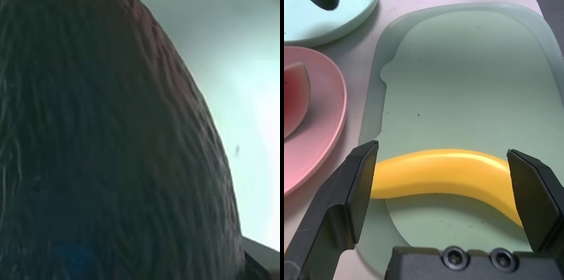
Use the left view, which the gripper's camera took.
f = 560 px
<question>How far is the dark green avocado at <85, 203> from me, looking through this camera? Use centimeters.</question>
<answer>The camera is 8.4 cm from the dark green avocado at <85, 203>.</answer>
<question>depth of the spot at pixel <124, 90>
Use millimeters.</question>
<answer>Around 90 mm.</answer>
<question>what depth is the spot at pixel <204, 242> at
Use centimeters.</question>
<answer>Somewhere near 9.0 cm.</answer>
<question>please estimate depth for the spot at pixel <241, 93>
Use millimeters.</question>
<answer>Roughly 180 mm.</answer>
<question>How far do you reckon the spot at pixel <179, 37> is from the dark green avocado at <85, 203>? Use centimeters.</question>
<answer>The distance is about 9.5 cm.</answer>
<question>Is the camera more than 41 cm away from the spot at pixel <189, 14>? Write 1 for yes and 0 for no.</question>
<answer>0</answer>
